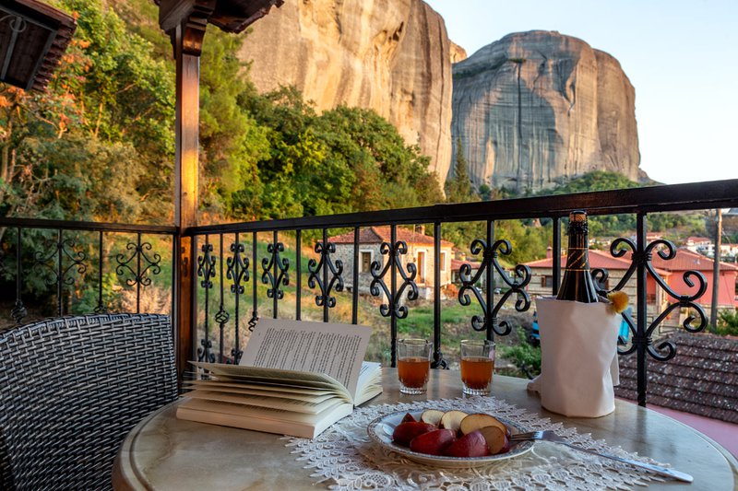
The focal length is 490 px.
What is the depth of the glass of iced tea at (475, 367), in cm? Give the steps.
Edges: (477, 340), (476, 395)
Real span ≈ 8.8 cm
Span in pixels = √((477 - 476)² + (395 - 340)²) = 55 px
Distance from the camera = focal length · real span / span in pixels = 490 · 8.8 / 55 = 78.4 cm
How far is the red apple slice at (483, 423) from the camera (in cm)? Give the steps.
Edges: (459, 427), (506, 426)
Real span ≈ 5.1 cm
Span in pixels = √((506 - 459)² + (427 - 426)²) = 47 px
Distance from the camera = focal length · real span / span in pixels = 490 · 5.1 / 47 = 53.2 cm
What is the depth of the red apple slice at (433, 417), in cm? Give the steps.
Edges: (421, 413), (441, 419)
Real span ≈ 2.5 cm
Span in pixels = √((441 - 421)² + (419 - 413)²) = 21 px
Distance from the camera = focal length · real span / span in pixels = 490 · 2.5 / 21 = 58.3 cm
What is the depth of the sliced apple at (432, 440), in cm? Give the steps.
Edges: (411, 441), (453, 441)
Real span ≈ 4.3 cm
Span in pixels = 453 - 411 = 42 px
Distance from the camera = focal length · real span / span in pixels = 490 · 4.3 / 42 = 50.2 cm
